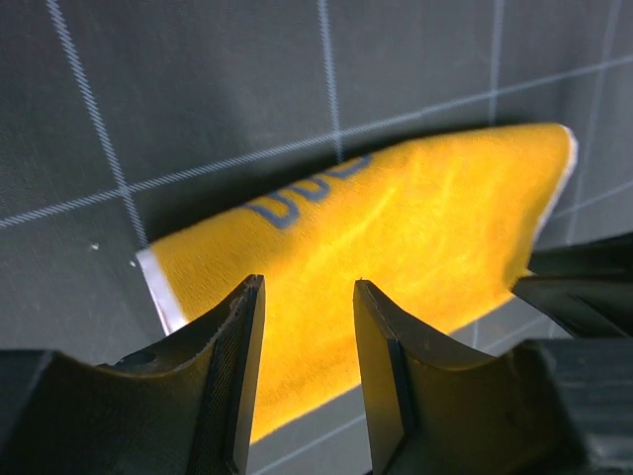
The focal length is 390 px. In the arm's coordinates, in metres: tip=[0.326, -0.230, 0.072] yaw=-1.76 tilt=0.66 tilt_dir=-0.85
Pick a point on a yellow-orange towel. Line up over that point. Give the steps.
Yellow-orange towel: pixel (436, 218)
Where the gripper would land: (276, 253)
Gap right in the image ≈ 0.102 m
Gap up in the image ≈ 0.001 m
Image right, in the arm's axes = (cos(yaw), sin(yaw)) = (cos(-1.76), sin(-1.76)) = (-0.188, -0.982)
Image up, in the arm's axes = (-sin(yaw), cos(yaw)) = (0.982, -0.188)
Move = gap right · image right + gap up · image up = 0.102 · (-0.188, -0.982) + 0.001 · (0.982, -0.188) = (-0.018, -0.100) m
Target = tip + move = (0.326, -0.230) + (-0.018, -0.100) = (0.308, -0.330) m
Distance to move = √((-0.018)² + (-0.100)²) = 0.102 m
Already lined up (within 0.02 m)? 0.102 ≥ 0.02, so no
